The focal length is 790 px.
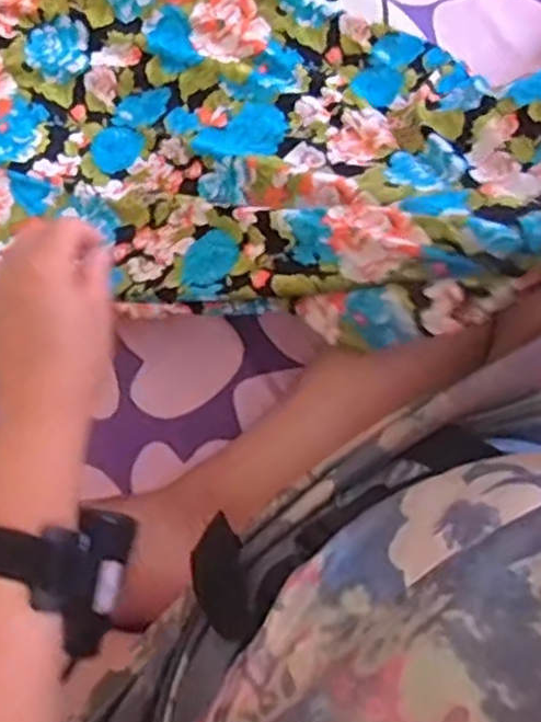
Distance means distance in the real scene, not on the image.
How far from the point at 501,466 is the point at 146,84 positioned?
403 mm

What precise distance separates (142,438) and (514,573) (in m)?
0.35

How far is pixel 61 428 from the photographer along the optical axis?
1.326ft

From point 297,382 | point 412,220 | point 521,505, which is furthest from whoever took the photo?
point 297,382

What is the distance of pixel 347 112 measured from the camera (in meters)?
0.59

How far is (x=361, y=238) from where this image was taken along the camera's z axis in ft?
1.49

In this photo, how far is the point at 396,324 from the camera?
1.489ft

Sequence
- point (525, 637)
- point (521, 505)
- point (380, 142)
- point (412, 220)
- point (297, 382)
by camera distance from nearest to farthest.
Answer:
point (525, 637), point (521, 505), point (412, 220), point (380, 142), point (297, 382)

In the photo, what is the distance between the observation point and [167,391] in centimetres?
67.2

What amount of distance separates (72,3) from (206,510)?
0.41 m

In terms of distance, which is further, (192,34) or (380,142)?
(192,34)

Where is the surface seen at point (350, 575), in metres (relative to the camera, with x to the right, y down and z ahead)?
(0.032, 0.088, 0.362)

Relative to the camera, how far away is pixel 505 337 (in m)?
0.49

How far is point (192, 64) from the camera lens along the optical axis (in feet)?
1.99

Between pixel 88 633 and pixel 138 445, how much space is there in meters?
0.19

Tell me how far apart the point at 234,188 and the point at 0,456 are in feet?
0.90

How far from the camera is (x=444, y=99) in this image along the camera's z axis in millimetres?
582

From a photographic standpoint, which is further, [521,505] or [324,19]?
[324,19]

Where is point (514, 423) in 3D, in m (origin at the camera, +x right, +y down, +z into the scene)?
(0.136, 0.031, 0.481)

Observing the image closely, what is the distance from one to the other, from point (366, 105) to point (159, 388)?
0.933 ft

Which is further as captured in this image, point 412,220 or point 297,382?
point 297,382

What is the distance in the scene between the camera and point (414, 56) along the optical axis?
2.031 ft

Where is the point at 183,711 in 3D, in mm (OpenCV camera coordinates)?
(-47, 176, 440)
